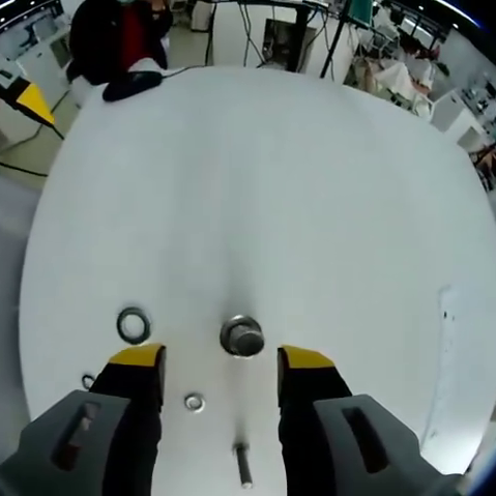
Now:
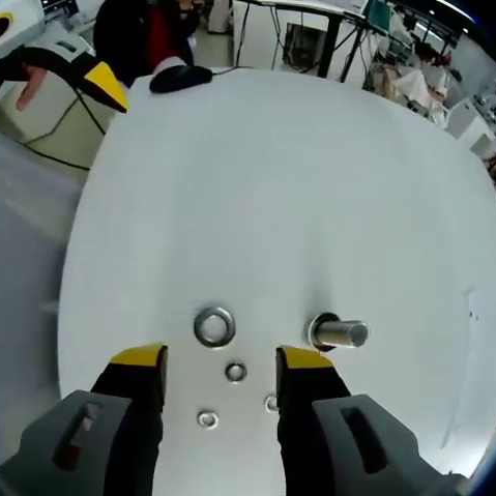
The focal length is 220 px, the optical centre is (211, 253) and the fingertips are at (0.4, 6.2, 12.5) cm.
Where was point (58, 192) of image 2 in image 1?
[18, 202]
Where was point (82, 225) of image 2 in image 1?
[40, 232]
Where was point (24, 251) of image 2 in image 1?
out of view
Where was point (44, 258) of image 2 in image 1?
[7, 265]
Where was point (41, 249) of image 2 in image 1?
[5, 256]
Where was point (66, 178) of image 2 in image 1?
[25, 189]
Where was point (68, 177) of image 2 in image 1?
[27, 188]
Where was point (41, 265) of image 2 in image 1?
[6, 272]
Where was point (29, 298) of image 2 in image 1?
out of view
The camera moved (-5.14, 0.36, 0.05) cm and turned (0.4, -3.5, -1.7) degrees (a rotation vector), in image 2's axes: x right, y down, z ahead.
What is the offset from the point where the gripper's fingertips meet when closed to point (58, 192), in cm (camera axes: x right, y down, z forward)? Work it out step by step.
Match in image 1: (18, 202)
Lens distortion: too large to triangulate
Depth ≈ 21.8 cm
Right of the camera ≈ -19.0 cm
Down from the camera ≈ -7.6 cm
Offset = (right, down, depth) - fingertips = (-19.0, -7.6, 21.8) - (0.4, 6.2, 12.5) = (-19.4, -13.8, 9.3) cm
Between the fingers? no
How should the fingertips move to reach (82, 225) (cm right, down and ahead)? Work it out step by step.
Match in image 1: (40, 232)
Lens distortion: too large to triangulate
Depth ≈ 22.1 cm
Right of the camera ≈ -14.8 cm
Down from the camera ≈ -3.2 cm
Offset = (right, down, depth) - fingertips = (-14.8, -3.2, 22.1) - (0.4, 6.2, 12.5) = (-15.2, -9.4, 9.6) cm
Between the fingers? no
